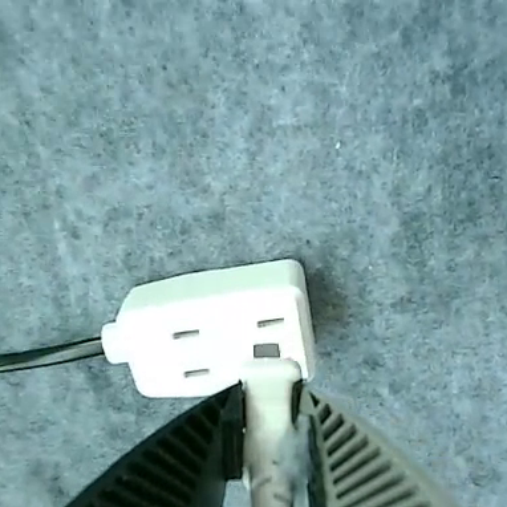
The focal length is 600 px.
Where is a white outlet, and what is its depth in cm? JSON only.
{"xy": [207, 325], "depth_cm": 15.0}
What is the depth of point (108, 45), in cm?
13.7
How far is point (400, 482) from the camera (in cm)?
9.7
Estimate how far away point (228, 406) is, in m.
0.122
